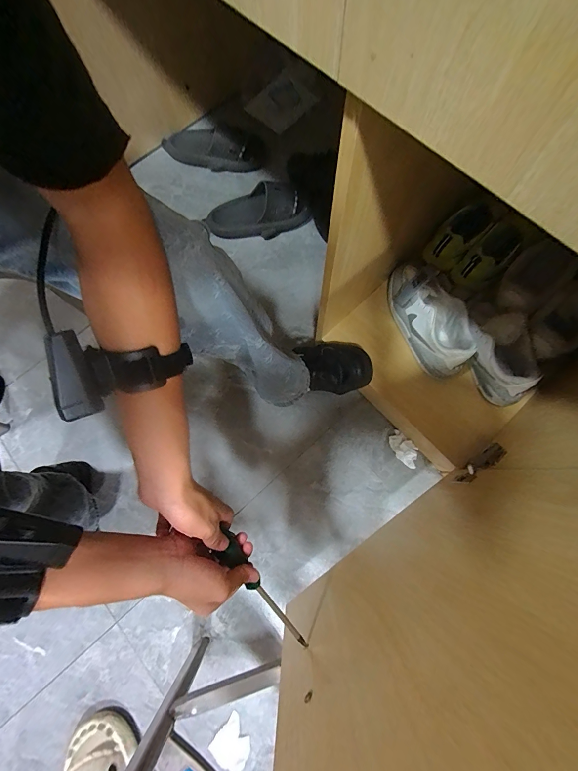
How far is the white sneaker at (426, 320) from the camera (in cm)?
67.3
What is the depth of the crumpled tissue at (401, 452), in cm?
74.7
